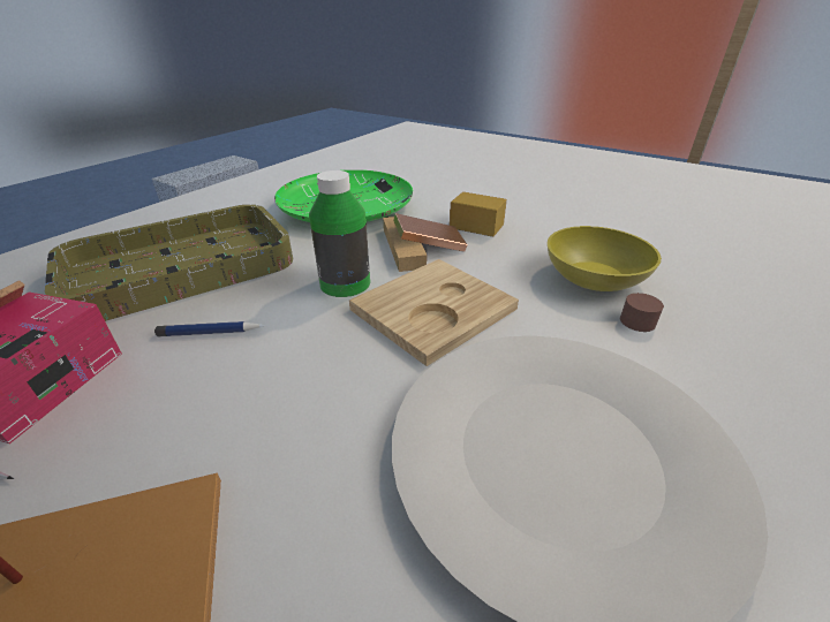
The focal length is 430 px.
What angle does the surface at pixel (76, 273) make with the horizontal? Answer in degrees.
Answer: 0°
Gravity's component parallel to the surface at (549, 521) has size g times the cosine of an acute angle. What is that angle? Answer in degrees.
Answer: 90°
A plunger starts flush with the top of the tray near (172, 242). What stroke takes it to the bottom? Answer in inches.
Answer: 1.0 inches
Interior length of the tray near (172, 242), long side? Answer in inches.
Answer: 8.8 inches
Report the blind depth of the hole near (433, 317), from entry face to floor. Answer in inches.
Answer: 0.4 inches
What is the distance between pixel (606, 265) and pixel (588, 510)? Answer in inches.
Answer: 12.6 inches
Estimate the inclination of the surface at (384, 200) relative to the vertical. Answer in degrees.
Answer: 89°
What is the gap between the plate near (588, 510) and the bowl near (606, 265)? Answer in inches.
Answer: 3.5 inches
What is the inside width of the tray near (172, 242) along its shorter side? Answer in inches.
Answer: 5.2 inches
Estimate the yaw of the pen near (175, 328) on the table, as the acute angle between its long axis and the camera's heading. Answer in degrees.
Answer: 85°
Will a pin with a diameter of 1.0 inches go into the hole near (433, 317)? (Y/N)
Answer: Y
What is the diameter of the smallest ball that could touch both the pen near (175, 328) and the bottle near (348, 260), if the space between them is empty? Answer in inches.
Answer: 3.0 inches
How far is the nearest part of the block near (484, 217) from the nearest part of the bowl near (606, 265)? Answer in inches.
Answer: 3.4 inches
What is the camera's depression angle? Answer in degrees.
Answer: 35°
